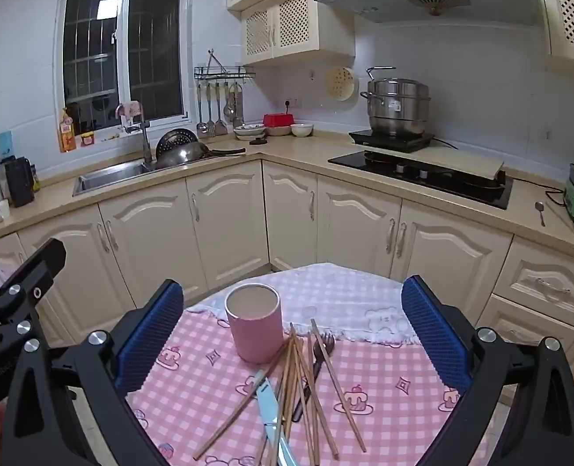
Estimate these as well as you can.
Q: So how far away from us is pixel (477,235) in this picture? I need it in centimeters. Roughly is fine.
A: Around 67 cm
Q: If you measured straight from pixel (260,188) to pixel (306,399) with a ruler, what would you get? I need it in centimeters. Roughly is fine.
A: Around 123 cm
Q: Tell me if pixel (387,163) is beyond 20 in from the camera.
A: Yes
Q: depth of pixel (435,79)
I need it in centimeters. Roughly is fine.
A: Around 103 cm
